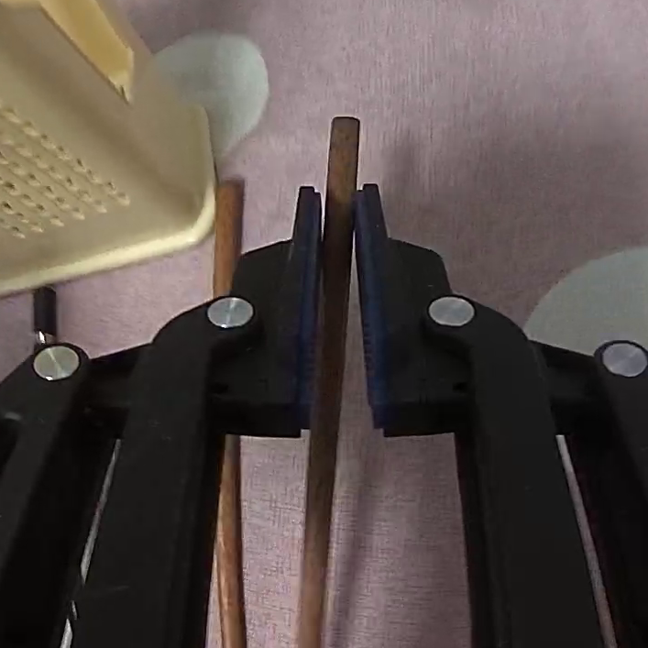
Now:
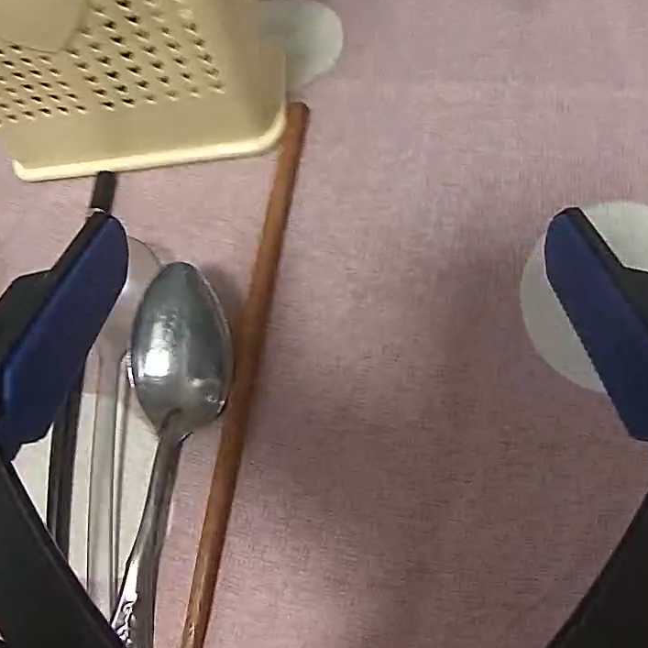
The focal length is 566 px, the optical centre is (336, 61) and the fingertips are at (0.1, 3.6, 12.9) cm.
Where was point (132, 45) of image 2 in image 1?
[8, 177]
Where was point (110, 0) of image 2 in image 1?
out of view
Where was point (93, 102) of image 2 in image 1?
out of view
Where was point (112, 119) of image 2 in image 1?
[26, 242]
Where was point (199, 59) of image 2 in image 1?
[84, 176]
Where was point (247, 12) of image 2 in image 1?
[126, 109]
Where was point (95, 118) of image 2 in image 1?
[9, 244]
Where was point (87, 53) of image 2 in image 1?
out of view
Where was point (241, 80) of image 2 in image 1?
[145, 181]
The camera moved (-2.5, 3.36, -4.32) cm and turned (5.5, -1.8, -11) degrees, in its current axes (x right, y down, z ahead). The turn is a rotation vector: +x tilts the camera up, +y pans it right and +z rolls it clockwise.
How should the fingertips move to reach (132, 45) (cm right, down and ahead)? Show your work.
Same point in image 1: (8, 177)
Lens distortion: too large to triangulate
Depth by eye ≈ 17.9 cm
Right of the camera ≈ -6.8 cm
Down from the camera ≈ -0.5 cm
Offset = (right, down, depth) − fingertips = (-6.8, -0.5, 17.9) − (0.1, 3.6, 12.9) = (-6.9, -4.1, 5.0) cm
Would the fingertips close on that exact spot? no
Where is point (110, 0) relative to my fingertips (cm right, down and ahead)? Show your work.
Same point in image 1: out of view, so can't triangulate
Depth by eye ≈ 16.4 cm
Right of the camera ≈ -7.0 cm
Down from the camera ≈ -1.9 cm
Offset = (right, down, depth) − fingertips = (-7.0, -1.9, 16.4) − (0.1, 3.6, 12.9) = (-7.1, -5.5, 3.5) cm
Would the fingertips close on that exact spot? no
